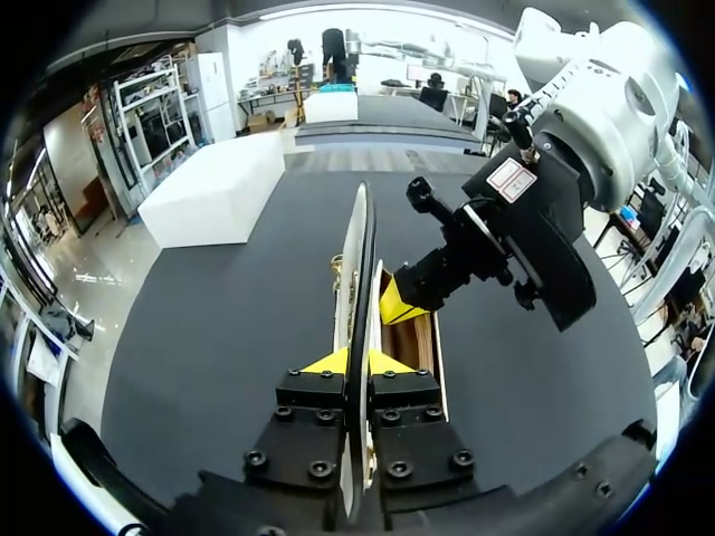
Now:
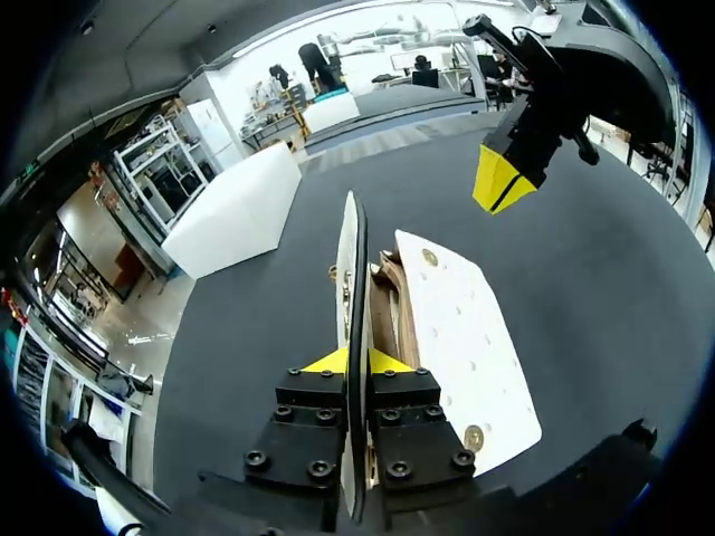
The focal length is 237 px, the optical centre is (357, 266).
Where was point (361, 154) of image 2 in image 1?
[346, 166]
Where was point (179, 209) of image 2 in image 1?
[157, 156]
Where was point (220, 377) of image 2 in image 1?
[177, 354]
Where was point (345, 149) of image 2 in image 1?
[333, 154]
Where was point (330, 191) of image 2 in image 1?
[309, 196]
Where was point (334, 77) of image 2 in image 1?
[347, 72]
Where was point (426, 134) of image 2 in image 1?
[412, 163]
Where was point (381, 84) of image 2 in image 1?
[388, 88]
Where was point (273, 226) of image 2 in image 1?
[246, 219]
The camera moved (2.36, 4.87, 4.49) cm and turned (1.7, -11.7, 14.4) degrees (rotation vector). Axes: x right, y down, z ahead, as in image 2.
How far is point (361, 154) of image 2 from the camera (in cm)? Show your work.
Same point in image 1: (346, 166)
Lens distortion: too large to triangulate
Depth by eye ≈ 72.4 cm
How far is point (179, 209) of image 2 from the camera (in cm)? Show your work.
Same point in image 1: (157, 156)
Lens distortion: too large to triangulate
Depth by eye ≈ 268.8 cm
